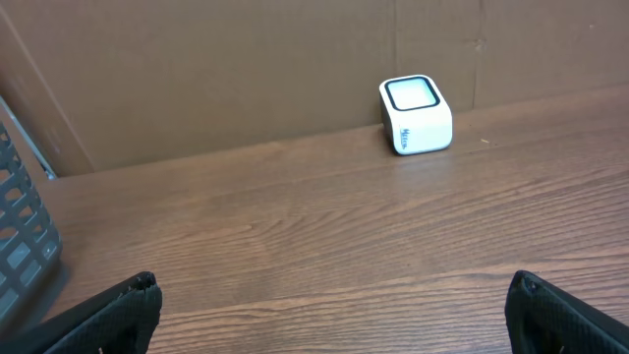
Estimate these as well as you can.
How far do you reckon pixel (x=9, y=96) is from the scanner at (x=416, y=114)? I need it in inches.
29.1 in
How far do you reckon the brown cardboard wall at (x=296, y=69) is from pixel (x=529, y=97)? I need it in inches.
17.6 in
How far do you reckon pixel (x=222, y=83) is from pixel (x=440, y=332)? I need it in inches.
20.7 in
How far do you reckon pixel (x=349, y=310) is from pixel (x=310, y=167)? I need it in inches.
10.6 in
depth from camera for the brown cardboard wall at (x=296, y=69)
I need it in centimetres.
57.6 cm
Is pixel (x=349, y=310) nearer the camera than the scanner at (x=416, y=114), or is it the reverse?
pixel (x=349, y=310)
